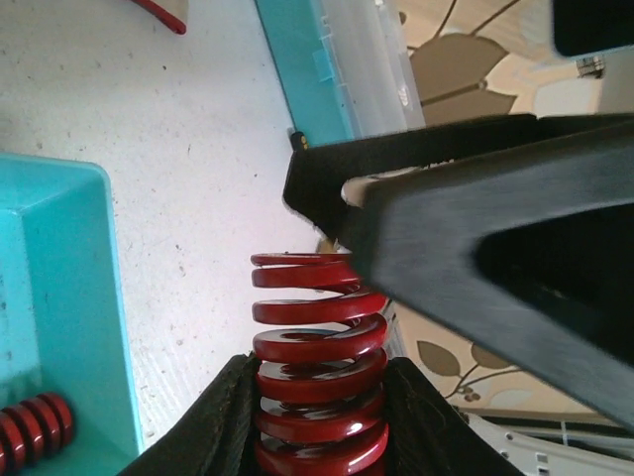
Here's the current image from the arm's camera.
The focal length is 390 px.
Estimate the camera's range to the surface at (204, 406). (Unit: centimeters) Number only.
6.7
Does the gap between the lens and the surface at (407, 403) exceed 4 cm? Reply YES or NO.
YES
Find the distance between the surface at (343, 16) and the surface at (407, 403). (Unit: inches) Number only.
17.2
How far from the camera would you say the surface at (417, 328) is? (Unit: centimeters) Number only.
70.3
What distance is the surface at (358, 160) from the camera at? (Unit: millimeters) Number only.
119
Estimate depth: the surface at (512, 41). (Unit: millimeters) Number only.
472
